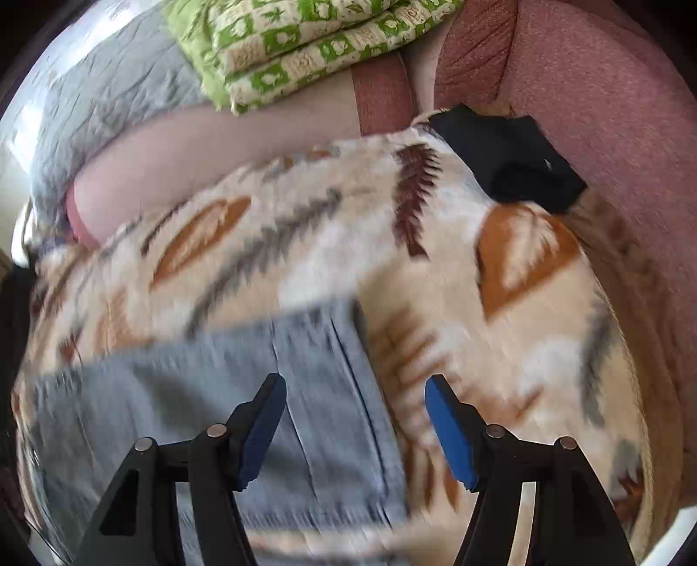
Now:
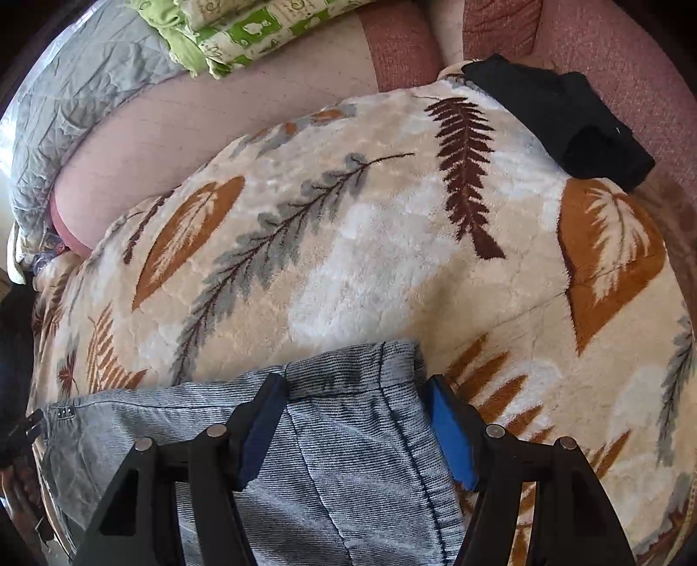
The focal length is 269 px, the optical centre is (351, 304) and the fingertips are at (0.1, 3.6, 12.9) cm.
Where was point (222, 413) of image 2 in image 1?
[226, 357]
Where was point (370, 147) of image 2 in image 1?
[345, 183]
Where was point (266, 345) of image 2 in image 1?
[261, 311]
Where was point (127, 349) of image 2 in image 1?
[142, 321]
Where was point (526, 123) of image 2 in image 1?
[468, 164]
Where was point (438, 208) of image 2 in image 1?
[386, 227]
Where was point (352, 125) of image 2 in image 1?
[335, 164]
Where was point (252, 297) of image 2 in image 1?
[253, 282]
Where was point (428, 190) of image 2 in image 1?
[381, 215]
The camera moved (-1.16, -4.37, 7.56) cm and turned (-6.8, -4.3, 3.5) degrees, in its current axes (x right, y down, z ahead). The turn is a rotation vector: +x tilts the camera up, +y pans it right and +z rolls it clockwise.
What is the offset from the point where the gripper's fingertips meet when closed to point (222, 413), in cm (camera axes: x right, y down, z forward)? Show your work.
Match in image 1: (226, 357)
Lens distortion: too large to triangulate
Depth ≈ 13.7 cm
Right of the camera ≈ -7.6 cm
Down from the camera ≈ 6.5 cm
Offset = (right, down, depth) − fingertips = (-7.6, 6.5, 13.7) − (0.1, 3.6, 12.9) = (-7.7, 2.9, 0.8) cm
Would closing now pinch that exact spot? no
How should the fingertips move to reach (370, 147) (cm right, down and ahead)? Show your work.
Match in image 1: (345, 183)
Lens distortion: too large to triangulate
Depth ≈ 21.3 cm
Right of the camera ≈ 1.7 cm
Down from the camera ≈ -14.2 cm
Offset = (right, down, depth) − fingertips = (1.7, -14.2, 21.3) − (0.1, 3.6, 12.9) = (1.6, -17.8, 8.4) cm
Would closing now pinch that exact spot? no
